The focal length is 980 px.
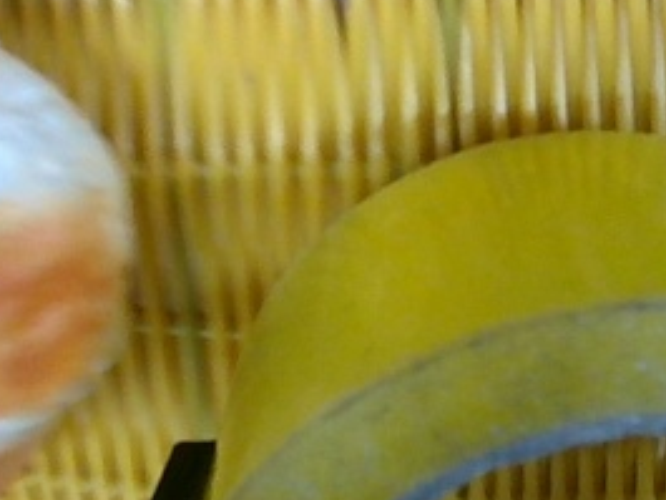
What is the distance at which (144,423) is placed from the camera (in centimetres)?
18.7

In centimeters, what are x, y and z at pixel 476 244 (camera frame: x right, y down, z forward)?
(1.7, -0.1, 11.7)

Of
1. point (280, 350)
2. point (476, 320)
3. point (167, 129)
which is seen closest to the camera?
point (476, 320)

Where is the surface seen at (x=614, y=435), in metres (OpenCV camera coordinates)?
(0.030, 0.019, 0.104)

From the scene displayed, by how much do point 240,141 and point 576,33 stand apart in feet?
0.191

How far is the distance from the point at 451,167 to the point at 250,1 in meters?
0.043

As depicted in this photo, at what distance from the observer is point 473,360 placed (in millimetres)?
101

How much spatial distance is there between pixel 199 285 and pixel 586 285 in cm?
8.8

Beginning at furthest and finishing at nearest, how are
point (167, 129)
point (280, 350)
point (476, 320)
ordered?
point (167, 129) > point (280, 350) > point (476, 320)

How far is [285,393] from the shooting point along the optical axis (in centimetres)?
11.7

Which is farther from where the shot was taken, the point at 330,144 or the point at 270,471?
the point at 330,144

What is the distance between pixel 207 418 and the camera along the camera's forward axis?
0.185 metres

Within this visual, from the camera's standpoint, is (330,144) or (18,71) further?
(330,144)

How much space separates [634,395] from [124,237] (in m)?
0.076

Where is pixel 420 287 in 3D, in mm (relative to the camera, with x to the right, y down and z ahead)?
(10, 4, 114)

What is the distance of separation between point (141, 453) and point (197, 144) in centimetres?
6.3

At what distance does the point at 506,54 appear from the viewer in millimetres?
157

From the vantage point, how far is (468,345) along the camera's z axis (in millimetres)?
100

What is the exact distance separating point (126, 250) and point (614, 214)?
6.9cm

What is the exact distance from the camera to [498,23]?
0.155 metres

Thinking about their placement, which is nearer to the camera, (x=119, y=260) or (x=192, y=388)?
(x=119, y=260)

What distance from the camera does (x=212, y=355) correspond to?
18.0 centimetres

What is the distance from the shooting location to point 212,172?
166 mm
